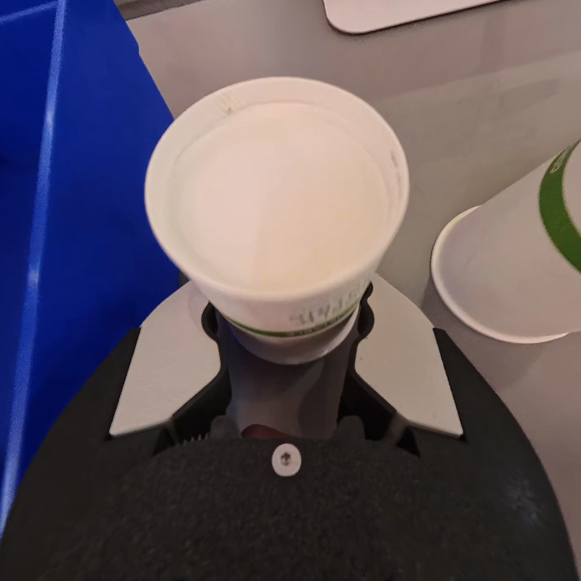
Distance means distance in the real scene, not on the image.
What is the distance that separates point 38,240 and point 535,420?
237 mm

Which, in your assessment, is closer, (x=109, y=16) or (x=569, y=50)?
(x=109, y=16)

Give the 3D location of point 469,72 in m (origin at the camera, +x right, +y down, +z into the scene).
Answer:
(0.137, -0.167, 0.186)

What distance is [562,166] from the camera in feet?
0.28

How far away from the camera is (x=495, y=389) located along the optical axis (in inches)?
5.50

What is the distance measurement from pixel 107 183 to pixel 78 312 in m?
0.06

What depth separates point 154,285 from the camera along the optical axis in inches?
5.51

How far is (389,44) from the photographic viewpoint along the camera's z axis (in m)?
0.20

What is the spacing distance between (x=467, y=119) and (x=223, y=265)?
0.22 meters

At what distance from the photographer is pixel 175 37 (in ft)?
0.78

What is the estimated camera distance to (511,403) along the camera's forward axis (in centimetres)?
13.7

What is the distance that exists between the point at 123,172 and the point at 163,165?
0.09 meters

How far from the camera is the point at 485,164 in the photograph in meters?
0.17

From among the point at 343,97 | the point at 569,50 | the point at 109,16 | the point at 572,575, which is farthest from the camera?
the point at 569,50

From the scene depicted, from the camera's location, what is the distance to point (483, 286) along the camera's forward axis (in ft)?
0.40

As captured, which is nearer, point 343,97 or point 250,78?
point 343,97

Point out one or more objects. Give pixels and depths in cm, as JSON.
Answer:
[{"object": "blue bin", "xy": [63, 220], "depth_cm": 8.4}]

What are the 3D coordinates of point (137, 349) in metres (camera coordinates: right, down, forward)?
(-0.049, 0.019, 0.079)
